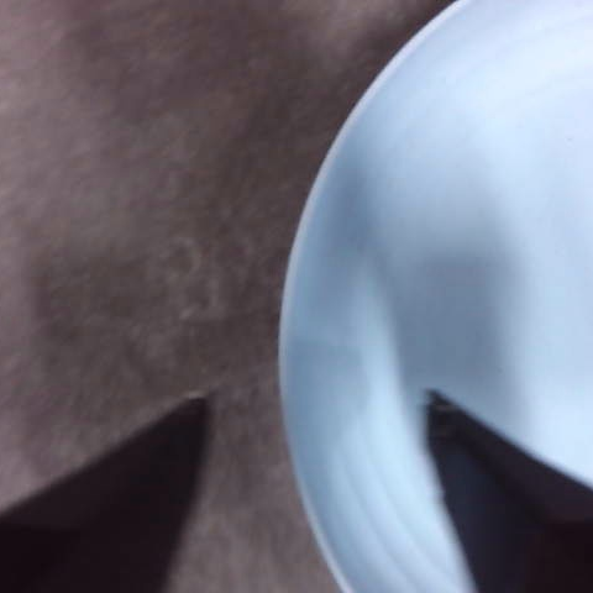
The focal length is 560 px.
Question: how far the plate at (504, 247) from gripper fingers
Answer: Measured at the fingertips, my distance to the plate at (504, 247) is 69 millimeters.

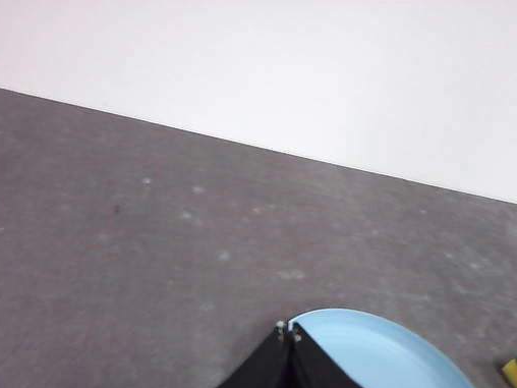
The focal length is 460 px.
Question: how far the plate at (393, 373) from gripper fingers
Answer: Measured at the fingertips, my distance to the plate at (393, 373) is 330 millimeters.

